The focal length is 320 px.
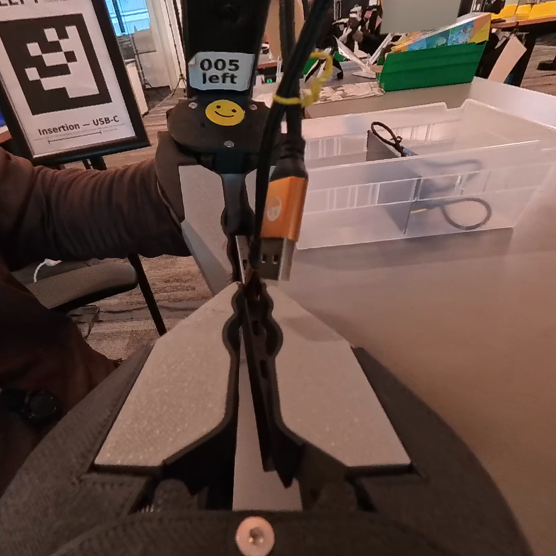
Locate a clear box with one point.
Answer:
[427, 177]

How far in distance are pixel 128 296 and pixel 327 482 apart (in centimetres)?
177.4

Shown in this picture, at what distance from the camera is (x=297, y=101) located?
9.8cm

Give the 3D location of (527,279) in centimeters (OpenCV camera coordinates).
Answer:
(24.7, 0.5, 34.5)

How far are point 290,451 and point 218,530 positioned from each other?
0.03m

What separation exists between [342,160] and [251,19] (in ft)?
1.26

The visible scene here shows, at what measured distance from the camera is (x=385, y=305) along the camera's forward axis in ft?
1.07

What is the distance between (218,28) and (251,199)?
0.290ft

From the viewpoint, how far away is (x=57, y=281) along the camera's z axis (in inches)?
19.82

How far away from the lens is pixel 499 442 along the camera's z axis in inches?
8.28

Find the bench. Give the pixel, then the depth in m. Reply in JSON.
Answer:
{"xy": [452, 347], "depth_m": 0.278}

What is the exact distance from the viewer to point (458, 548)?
4.9 cm

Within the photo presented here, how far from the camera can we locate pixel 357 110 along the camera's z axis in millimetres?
1018

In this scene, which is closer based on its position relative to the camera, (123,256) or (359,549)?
(359,549)

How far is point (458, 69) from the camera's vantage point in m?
1.14

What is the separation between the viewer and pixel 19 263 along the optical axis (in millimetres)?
374

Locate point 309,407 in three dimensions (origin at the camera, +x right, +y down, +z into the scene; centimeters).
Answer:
(0.7, 3.1, 7.4)
